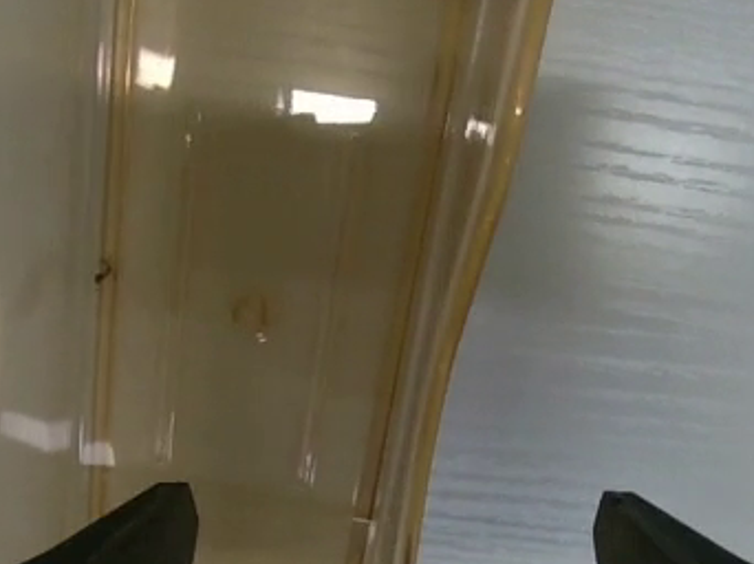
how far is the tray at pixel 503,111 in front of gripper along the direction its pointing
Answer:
6.2 cm
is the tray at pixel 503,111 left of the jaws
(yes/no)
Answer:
No
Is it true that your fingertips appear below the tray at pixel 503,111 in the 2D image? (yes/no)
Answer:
Yes
